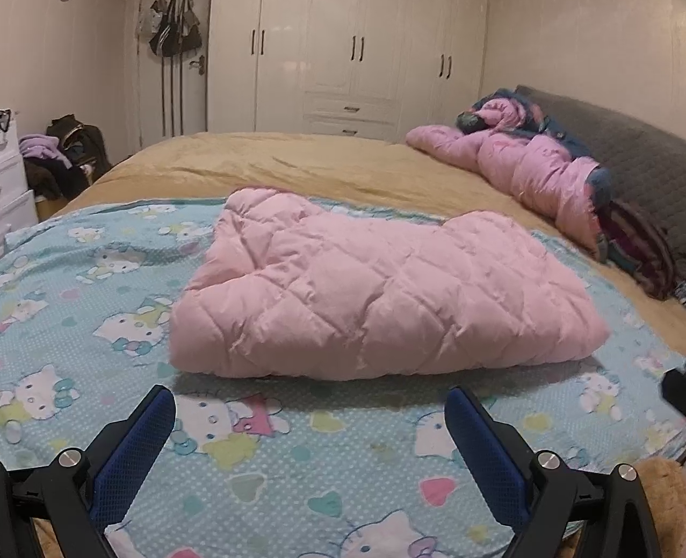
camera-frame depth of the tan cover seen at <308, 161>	45.7 in
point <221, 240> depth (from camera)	14.2 in
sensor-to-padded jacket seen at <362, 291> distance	11.9 in
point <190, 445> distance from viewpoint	9.2 in
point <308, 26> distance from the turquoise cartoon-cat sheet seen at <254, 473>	114.5 in
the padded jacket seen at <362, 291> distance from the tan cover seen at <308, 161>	38.4 in
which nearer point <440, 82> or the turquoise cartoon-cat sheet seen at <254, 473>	the turquoise cartoon-cat sheet seen at <254, 473>
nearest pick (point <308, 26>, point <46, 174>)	point <46, 174>
